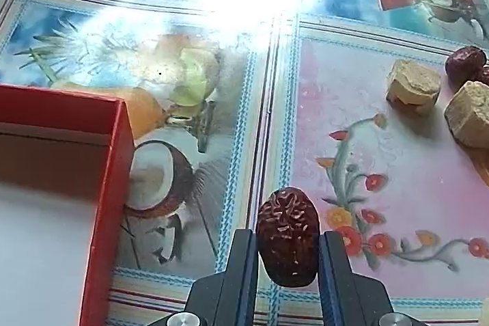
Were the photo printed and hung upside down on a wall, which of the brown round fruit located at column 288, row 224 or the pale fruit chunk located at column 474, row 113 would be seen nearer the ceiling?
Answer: the brown round fruit
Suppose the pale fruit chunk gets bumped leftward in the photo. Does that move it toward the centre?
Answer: yes
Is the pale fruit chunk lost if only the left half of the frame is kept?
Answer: yes
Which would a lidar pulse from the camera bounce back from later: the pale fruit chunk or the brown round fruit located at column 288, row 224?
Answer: the pale fruit chunk
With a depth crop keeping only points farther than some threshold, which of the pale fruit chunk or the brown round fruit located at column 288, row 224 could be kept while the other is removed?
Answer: the pale fruit chunk
